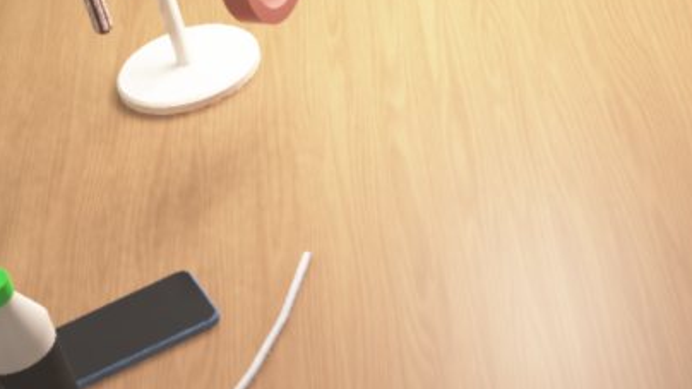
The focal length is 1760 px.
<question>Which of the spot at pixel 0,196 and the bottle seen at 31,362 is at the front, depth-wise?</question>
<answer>It looks like the bottle seen at 31,362 is nearer.</answer>
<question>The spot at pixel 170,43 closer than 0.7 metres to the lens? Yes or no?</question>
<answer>No</answer>
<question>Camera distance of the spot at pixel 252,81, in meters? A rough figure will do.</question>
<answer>Roughly 1.6 metres.</answer>
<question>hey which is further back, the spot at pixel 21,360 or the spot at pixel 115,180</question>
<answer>The farther one is the spot at pixel 115,180.</answer>
